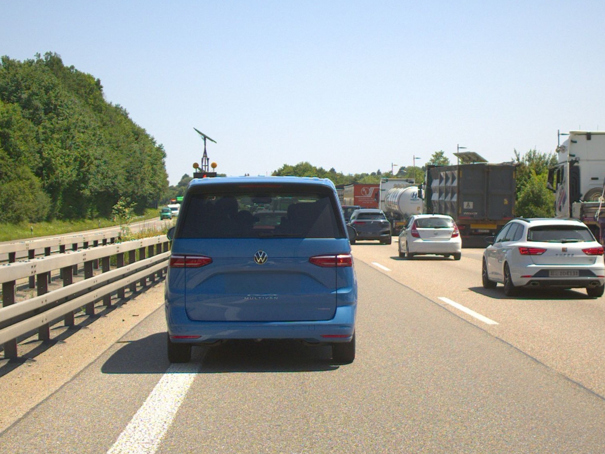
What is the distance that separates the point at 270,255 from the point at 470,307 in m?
9.46

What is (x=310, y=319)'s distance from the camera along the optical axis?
42.0 ft

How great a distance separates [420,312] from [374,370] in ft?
25.4

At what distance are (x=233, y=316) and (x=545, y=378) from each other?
293 centimetres

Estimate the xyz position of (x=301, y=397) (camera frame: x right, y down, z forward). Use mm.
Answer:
(-6, 1391, 11334)

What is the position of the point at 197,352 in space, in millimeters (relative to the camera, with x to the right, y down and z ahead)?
(-1019, 1209, 13326)

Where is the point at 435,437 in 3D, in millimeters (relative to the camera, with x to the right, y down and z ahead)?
(896, 1407, 9276)

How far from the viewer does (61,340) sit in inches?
629

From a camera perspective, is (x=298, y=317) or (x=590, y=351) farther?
(x=590, y=351)

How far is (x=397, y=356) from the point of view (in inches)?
575

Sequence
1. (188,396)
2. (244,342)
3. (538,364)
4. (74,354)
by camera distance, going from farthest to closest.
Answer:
(74,354) → (538,364) → (244,342) → (188,396)

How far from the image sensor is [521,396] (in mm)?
11369

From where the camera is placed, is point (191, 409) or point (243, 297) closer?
point (191, 409)

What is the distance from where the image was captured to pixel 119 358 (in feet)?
47.2

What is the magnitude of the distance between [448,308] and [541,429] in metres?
12.2

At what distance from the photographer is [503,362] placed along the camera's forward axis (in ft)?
45.9

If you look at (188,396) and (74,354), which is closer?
(188,396)

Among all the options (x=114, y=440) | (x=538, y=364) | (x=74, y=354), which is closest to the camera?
(x=114, y=440)

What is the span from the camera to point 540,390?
11.7 m

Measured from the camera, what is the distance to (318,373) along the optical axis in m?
13.1

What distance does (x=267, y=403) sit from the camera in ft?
35.9

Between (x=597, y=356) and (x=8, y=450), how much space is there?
306 inches

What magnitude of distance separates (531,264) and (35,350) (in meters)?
11.3
